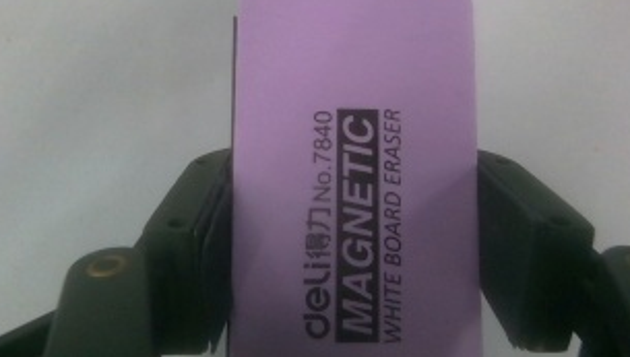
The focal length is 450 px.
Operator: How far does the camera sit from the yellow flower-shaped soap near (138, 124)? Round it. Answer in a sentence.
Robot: There isn't a yellow flower-shaped soap in this view.
